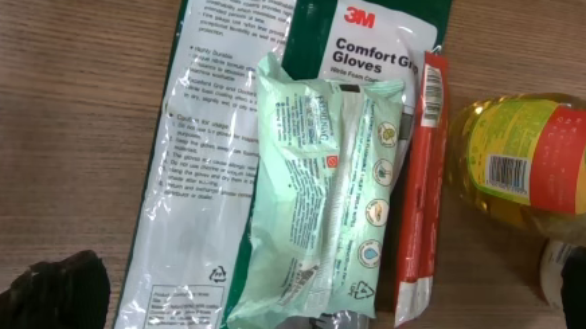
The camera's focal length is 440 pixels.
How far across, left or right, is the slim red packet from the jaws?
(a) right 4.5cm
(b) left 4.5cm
a
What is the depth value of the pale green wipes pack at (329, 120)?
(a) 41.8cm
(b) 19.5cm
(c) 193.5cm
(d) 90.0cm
b
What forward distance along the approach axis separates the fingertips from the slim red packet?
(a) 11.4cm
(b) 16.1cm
a
